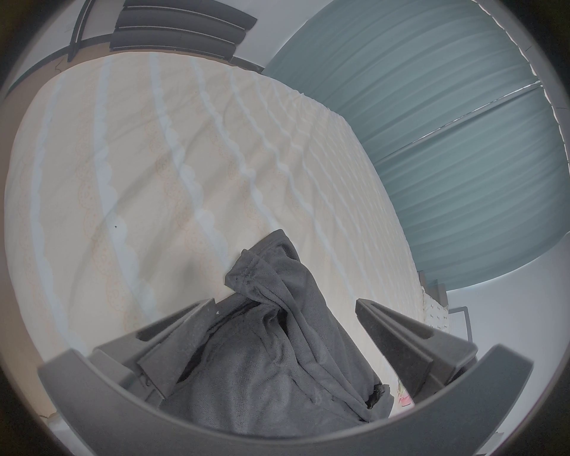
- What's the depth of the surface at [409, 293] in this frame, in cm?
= 62.6
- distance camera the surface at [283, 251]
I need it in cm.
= 17.4
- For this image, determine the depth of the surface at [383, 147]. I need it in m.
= 1.097
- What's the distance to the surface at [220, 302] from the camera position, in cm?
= 12.0
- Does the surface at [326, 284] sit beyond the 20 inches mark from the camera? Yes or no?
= no
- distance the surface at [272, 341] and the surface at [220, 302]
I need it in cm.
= 5.9
